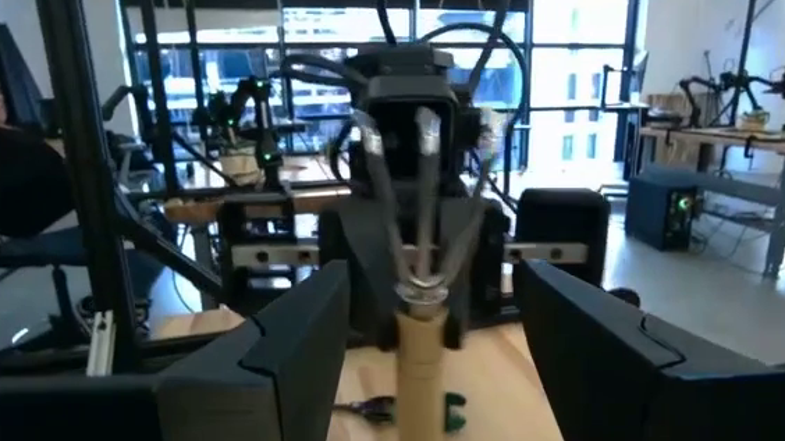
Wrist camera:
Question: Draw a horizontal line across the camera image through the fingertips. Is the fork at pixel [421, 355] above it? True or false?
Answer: false

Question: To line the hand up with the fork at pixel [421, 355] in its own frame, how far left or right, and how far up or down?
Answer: left 0.4 cm and down 3.8 cm

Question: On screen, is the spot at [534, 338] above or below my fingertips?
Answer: below

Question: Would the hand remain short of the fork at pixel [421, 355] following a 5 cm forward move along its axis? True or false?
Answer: false

